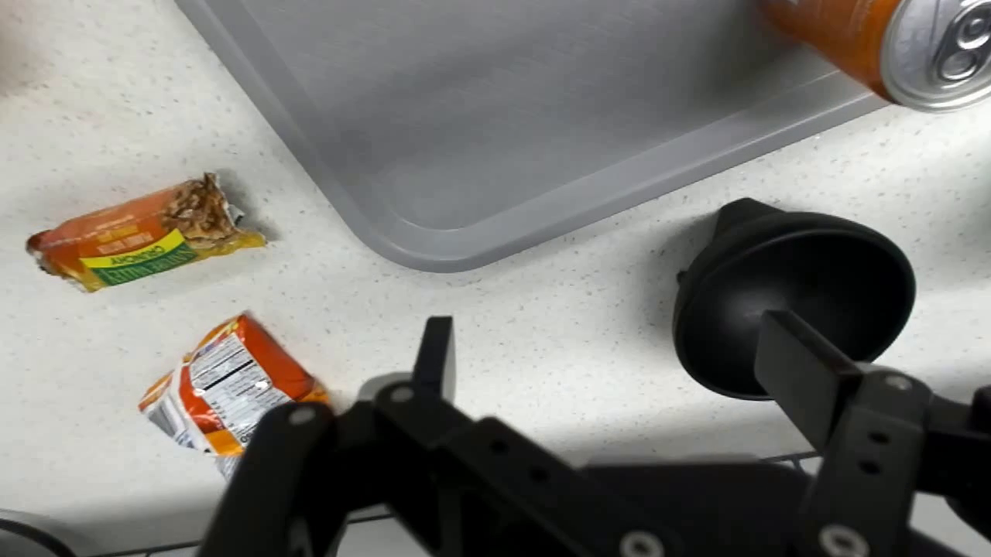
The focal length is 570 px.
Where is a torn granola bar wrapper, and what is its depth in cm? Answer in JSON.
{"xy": [138, 240], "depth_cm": 30.7}
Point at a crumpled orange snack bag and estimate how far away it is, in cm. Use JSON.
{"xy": [237, 379], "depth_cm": 37.0}
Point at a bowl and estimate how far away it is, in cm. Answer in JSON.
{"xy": [835, 264], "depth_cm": 31.7}
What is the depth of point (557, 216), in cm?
31.6
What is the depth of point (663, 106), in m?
0.290
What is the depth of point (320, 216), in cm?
33.2
